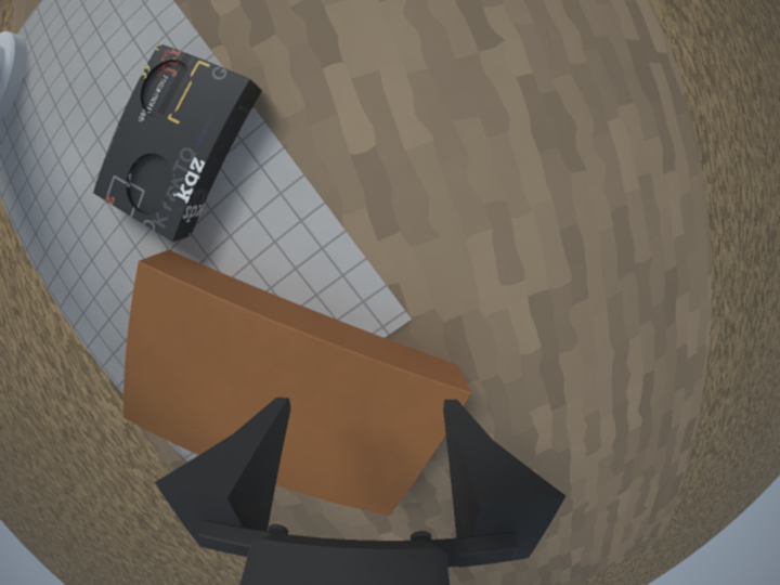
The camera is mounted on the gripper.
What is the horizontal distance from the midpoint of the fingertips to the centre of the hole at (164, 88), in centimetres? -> 19.4
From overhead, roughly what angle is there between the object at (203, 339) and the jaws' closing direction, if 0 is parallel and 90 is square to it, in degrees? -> 24
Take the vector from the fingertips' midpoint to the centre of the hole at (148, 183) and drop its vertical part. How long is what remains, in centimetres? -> 16.1
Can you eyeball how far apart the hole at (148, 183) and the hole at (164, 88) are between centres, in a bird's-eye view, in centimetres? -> 5.9
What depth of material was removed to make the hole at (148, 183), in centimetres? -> 0.4
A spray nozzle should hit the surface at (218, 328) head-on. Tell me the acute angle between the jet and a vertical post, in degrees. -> 0
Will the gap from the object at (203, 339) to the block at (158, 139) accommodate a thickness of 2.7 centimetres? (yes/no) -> no
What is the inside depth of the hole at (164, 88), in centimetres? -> 0.4
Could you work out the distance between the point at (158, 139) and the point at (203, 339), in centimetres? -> 12.2
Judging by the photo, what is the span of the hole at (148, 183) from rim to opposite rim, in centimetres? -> 3.7
